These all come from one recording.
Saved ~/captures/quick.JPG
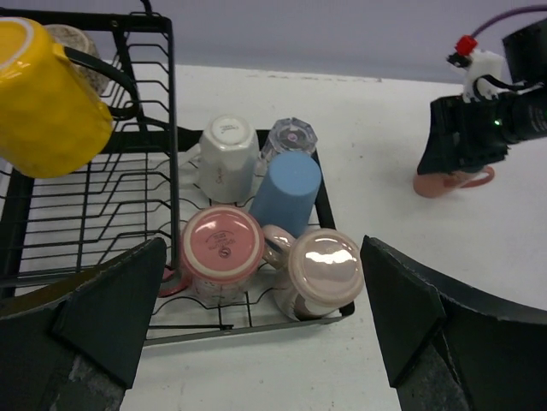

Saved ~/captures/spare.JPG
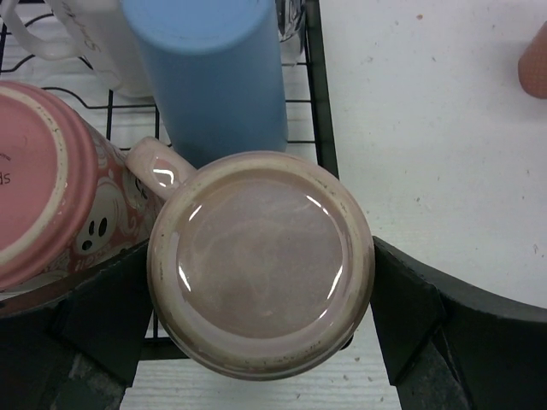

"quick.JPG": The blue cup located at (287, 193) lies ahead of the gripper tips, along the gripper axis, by 17.1 cm.
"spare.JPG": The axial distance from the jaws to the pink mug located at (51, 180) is 0.6 cm.
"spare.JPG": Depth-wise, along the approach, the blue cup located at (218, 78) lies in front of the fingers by 4.9 cm.
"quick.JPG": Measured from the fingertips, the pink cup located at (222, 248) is 19.0 cm away.
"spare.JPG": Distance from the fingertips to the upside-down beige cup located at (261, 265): 3.6 cm.
